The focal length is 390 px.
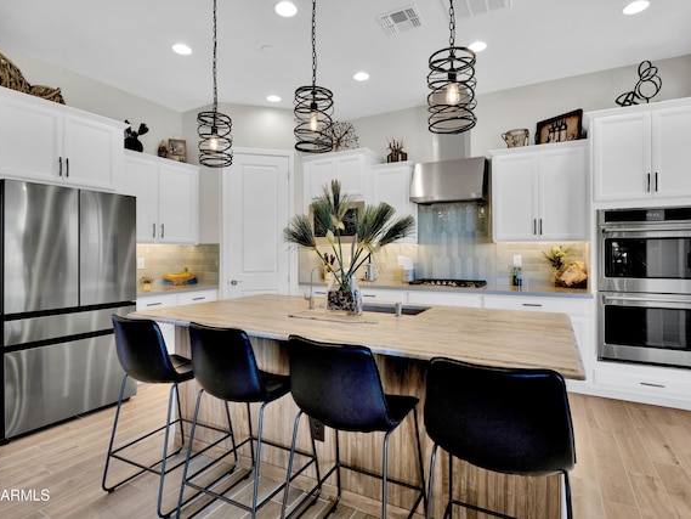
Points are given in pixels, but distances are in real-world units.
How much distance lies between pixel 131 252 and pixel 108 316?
581mm

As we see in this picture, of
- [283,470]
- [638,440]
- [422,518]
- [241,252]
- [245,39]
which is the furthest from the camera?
[241,252]

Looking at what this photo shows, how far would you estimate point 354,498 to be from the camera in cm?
198

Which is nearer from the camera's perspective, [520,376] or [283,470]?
[520,376]

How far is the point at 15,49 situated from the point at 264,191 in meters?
2.55

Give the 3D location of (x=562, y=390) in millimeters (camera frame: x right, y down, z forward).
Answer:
(623, 376, 1107)

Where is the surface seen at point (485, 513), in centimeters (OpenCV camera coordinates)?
(60, 110, 168)

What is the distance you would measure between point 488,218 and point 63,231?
4001 millimetres

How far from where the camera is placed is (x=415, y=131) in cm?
477

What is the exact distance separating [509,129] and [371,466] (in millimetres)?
3754

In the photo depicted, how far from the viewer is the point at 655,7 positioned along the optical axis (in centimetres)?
284

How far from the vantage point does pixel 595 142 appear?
342cm

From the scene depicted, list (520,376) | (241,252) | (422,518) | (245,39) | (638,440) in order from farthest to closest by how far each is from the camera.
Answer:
(241,252)
(245,39)
(638,440)
(422,518)
(520,376)

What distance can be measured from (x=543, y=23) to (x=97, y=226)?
3930 millimetres

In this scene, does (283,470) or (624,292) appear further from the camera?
(624,292)

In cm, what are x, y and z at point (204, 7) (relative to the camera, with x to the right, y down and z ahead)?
(-104, -185, 288)

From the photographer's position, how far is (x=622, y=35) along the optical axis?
321 centimetres

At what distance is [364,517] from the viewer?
191 centimetres

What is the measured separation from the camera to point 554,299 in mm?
3543

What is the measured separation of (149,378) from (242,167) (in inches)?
129

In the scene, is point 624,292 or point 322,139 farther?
point 624,292

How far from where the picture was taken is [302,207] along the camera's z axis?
16.6 ft

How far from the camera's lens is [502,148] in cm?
419
